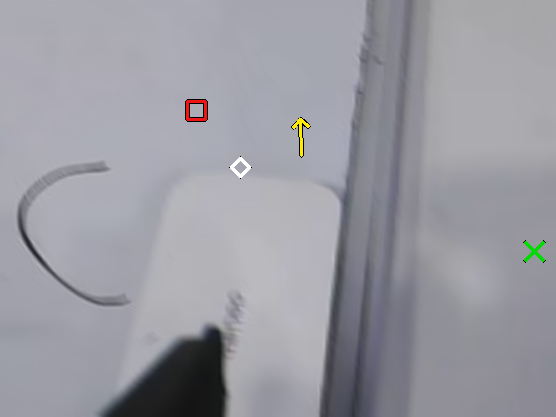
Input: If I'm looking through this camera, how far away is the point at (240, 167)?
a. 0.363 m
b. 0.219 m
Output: a. 0.363 m
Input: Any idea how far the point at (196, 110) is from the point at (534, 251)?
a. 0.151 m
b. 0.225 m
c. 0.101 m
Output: a. 0.151 m
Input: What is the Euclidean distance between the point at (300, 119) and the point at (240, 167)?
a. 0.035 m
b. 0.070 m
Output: a. 0.035 m
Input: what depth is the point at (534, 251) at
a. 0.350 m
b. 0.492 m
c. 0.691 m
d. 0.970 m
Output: a. 0.350 m
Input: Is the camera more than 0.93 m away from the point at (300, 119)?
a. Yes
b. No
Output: b. No
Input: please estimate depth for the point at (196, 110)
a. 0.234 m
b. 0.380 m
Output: b. 0.380 m
